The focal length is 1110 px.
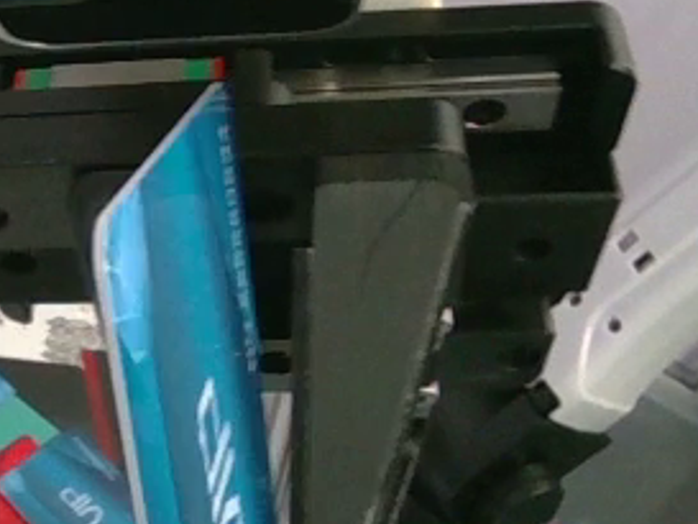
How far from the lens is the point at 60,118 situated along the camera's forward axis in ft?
0.484

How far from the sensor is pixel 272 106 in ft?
0.488

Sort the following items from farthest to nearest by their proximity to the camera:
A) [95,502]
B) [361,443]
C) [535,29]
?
1. [95,502]
2. [535,29]
3. [361,443]

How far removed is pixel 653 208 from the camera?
0.454 m

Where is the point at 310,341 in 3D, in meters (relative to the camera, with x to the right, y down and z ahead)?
(-0.005, 0.010, 0.137)

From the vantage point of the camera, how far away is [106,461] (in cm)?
51.6

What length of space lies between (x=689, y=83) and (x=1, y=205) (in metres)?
0.662

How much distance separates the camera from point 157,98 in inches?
5.89

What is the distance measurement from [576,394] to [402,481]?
331mm

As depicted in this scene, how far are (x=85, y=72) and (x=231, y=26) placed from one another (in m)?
0.040

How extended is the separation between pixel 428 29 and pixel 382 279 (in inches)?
1.58

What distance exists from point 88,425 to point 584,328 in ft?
0.765

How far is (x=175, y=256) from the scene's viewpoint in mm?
92

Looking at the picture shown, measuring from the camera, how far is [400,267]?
0.461 feet

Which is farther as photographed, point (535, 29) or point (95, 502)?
point (95, 502)

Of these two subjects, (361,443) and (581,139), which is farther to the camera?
(581,139)

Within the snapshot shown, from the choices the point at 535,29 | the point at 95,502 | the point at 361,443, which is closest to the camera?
the point at 361,443

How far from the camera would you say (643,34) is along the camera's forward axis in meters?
0.732

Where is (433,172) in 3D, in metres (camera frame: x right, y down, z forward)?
(0.010, -0.011, 0.144)

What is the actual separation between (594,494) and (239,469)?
2.111 ft

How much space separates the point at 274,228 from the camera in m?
0.152

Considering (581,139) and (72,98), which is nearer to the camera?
(72,98)

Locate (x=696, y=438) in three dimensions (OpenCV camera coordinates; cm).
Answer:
(23.4, 12.1, 82.8)
